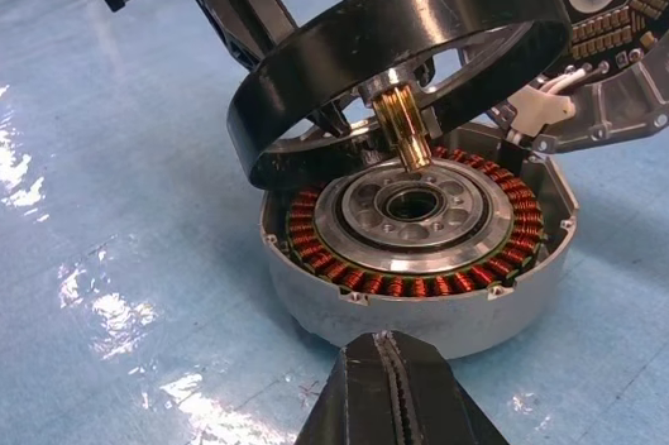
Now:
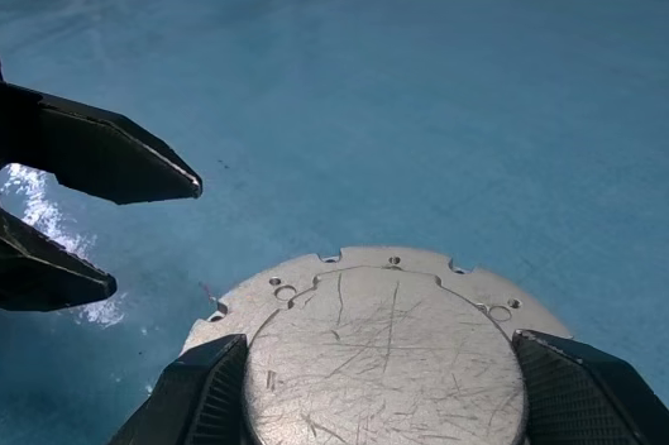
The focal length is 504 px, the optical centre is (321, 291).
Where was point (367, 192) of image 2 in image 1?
hidden
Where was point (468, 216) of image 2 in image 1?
hidden
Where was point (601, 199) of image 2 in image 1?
hidden
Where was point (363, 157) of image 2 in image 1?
hidden
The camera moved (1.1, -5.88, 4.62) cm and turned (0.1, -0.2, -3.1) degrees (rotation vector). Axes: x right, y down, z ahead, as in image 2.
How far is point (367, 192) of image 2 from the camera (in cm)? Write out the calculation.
Match in image 1: hidden, so can't triangulate
Depth by eye ≈ 22.7 cm
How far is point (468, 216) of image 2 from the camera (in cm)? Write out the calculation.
Match in image 1: hidden, so can't triangulate
Depth by eye ≈ 21.0 cm
